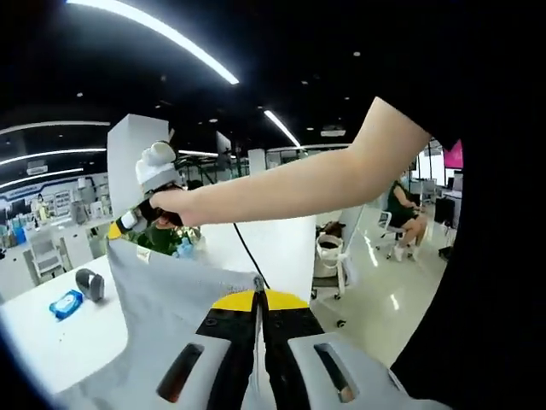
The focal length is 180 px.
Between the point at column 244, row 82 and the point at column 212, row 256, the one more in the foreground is the point at column 212, row 256.
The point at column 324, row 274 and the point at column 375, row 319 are 0.798 m apart.
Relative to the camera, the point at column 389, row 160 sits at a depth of 0.162 m.
